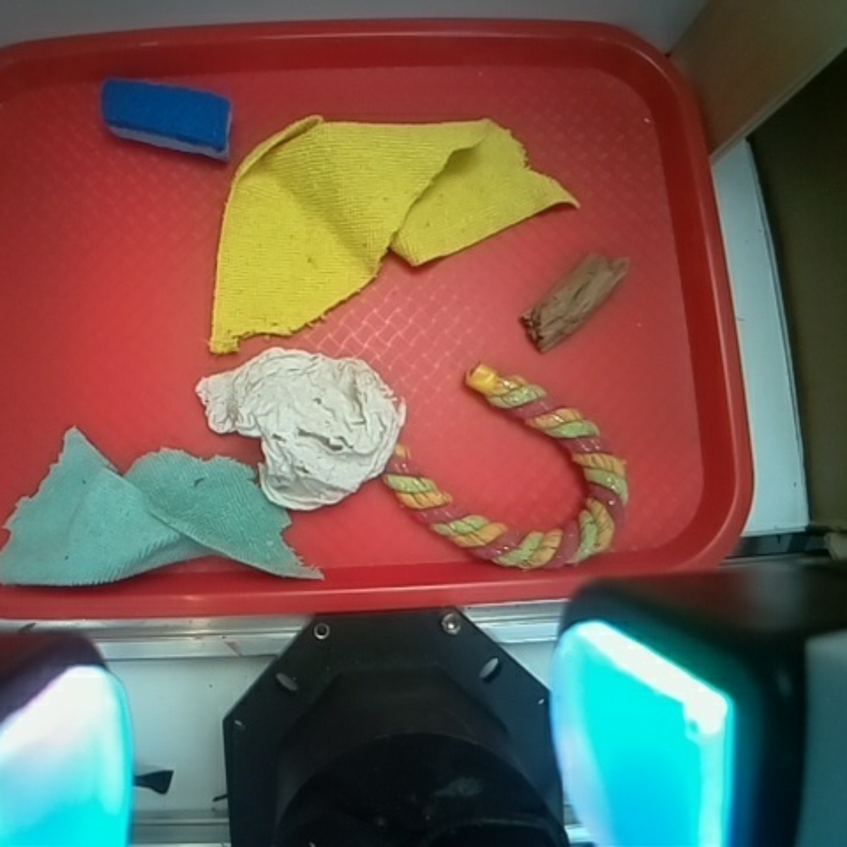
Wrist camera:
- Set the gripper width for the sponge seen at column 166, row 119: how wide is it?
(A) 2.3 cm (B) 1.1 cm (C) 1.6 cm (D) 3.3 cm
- D
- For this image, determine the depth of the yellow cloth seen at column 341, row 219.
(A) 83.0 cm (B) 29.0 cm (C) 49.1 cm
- B
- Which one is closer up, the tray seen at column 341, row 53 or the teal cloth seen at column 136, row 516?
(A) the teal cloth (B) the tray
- A
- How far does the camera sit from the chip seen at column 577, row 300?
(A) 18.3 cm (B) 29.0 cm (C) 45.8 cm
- B
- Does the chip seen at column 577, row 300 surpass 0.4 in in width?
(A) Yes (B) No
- A
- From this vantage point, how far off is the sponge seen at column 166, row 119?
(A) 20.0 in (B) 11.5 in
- B
